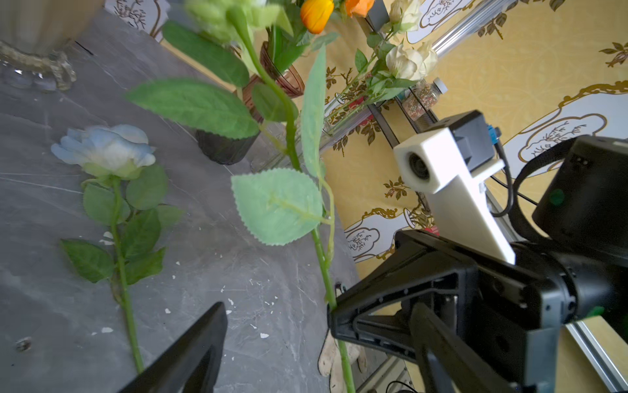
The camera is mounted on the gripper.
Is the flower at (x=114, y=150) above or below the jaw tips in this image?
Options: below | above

above

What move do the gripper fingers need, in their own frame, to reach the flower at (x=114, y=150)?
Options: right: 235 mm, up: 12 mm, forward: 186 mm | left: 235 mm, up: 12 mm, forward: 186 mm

left: 235 mm, up: 12 mm, forward: 186 mm

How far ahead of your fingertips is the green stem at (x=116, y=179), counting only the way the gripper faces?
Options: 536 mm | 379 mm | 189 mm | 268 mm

189 mm

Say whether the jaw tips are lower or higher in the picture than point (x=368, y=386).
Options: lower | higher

higher

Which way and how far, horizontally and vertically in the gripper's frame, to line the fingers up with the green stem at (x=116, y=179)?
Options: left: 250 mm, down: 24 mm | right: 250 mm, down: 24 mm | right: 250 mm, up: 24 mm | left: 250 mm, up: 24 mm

left: 250 mm, down: 24 mm

